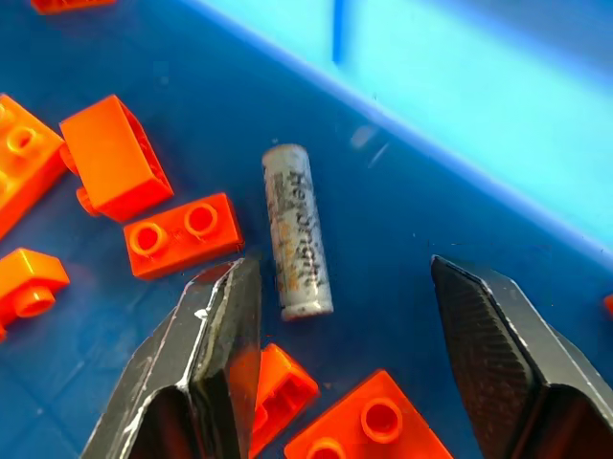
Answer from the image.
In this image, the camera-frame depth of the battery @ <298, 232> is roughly 10 centimeters.
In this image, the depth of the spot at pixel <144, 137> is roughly 12 centimeters.
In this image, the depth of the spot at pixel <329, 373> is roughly 10 centimeters.
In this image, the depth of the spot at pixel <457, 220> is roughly 11 centimeters.
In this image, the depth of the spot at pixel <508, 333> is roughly 7 centimeters.
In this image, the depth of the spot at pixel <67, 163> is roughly 11 centimeters.
